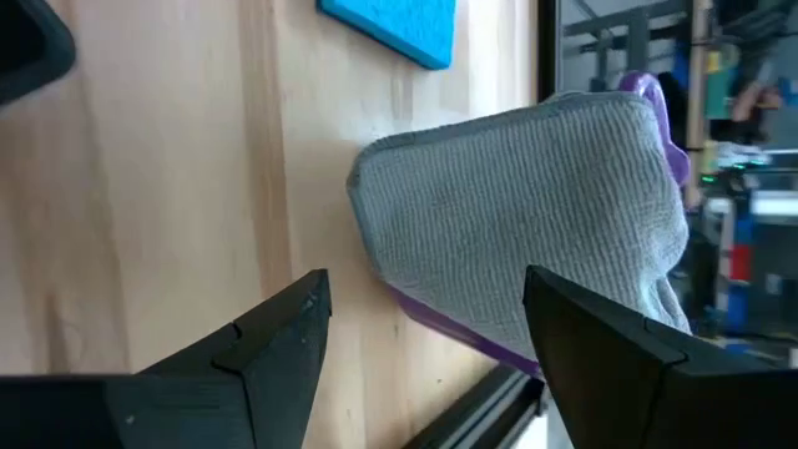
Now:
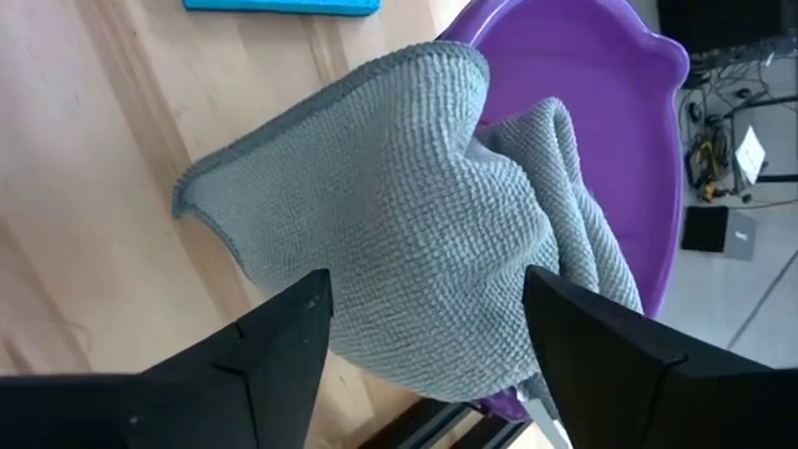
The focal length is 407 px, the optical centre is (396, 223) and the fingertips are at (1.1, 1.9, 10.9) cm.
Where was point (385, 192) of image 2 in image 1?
[609, 193]
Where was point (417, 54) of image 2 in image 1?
[627, 98]
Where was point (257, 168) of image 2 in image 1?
[438, 158]
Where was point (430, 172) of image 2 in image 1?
[655, 182]
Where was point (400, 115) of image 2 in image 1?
[626, 137]
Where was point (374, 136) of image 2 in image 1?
[593, 150]
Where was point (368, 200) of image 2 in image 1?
[583, 199]
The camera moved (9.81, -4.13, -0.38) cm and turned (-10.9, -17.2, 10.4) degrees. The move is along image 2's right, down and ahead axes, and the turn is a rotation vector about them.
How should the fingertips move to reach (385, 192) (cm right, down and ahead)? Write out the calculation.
Same point in image 1: (609, 193)
Lens distortion: small
Without the rotation = (609, 193) rotated by (10.9, 17.2, -10.4) degrees = (796, 31)
Shift in x = 796 - 385 = 411 px
Pixels from centre = 796 - 396 = 400 px
Depth = (focal length · move right - pixels from centre · move ahead) / shift = (407 · 9.81 - 400 · (-0.38)) / 411 = (3992.67 - (-152)) / 411 = 4144.67 / 411 = 10.1 cm
Right of the camera = (x - centre x) · depth / focal length = (385 - 396) · 10.1 / 407 = -0.3 cm
Down from the camera = (y - centre y) · depth / focal length = (192 - 223) · 10.1 / 407 = -0.8 cm
Offset = (right, down, depth) - fingertips = (-0.3, -0.8, 10.1) - (1.1, 1.9, 10.9) = (-1.4, -2.7, -0.8) cm
Between the fingers? no
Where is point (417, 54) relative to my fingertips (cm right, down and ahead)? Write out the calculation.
Same point in image 1: (627, 98)
Lens distortion: small
Without the rotation = (627, 98) rotated by (10.9, 17.2, -10.4) degrees = (821, -115)
Shift in x = 821 - 417 = 404 px
Pixels from centre = 821 - 396 = 425 px
Depth = (focal length · move right - pixels from centre · move ahead) / shift = (407 · 9.81 - 425 · (-0.38)) / 404 = (3992.67 - (-161.5)) / 404 = 4154.17 / 404 = 10.3 cm
Right of the camera = (x - centre x) · depth / focal length = (417 - 396) · 10.3 / 407 = 0.5 cm
Down from the camera = (y - centre y) · depth / focal length = (54 - 223) · 10.3 / 407 = -4.3 cm
Offset = (right, down, depth) - fingertips = (0.5, -4.3, 10.3) - (1.1, 1.9, 10.9) = (-0.6, -6.2, -0.6) cm
Between the fingers? no
